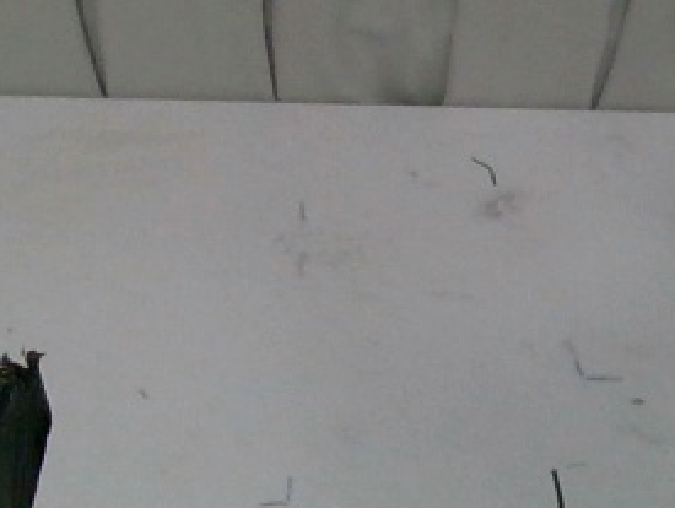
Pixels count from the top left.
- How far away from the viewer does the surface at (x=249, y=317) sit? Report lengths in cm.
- 51.1 cm.
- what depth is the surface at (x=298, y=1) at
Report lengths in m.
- 0.637 m.
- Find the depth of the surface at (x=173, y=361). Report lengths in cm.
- 48.2 cm.
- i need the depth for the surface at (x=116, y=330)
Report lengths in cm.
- 50.0 cm.
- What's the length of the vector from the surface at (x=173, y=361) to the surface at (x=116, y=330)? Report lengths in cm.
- 3.9 cm.
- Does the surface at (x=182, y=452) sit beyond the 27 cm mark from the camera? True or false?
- True.
